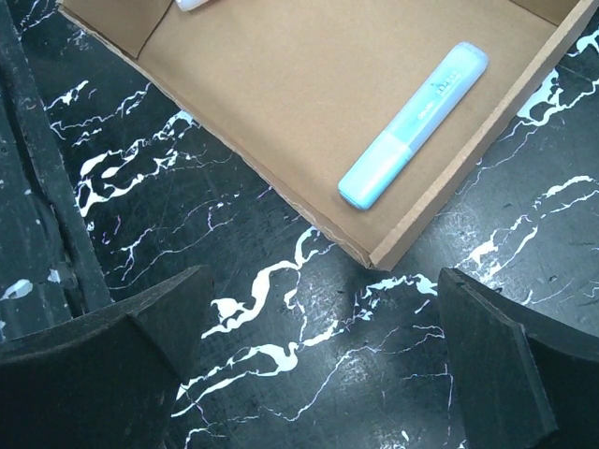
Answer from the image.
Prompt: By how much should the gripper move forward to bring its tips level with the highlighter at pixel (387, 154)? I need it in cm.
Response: 10.2cm

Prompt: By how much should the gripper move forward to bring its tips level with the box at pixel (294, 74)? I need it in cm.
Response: 17.6cm

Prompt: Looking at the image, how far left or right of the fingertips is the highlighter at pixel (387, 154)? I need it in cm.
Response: 3.5cm to the right

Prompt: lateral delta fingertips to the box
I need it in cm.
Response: 2.3cm to the left

